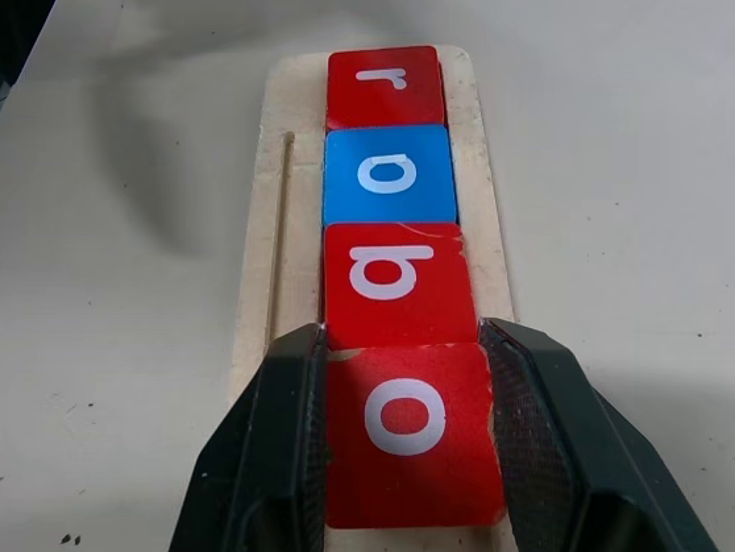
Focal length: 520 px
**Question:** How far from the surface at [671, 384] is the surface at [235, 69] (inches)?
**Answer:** 5.9 inches

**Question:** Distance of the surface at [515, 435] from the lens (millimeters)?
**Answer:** 79 millimeters

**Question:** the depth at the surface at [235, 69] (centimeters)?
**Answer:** 16.6 centimeters

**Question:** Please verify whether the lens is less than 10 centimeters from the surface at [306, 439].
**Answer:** Yes

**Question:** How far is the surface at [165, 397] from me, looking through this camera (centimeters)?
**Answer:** 11.2 centimeters

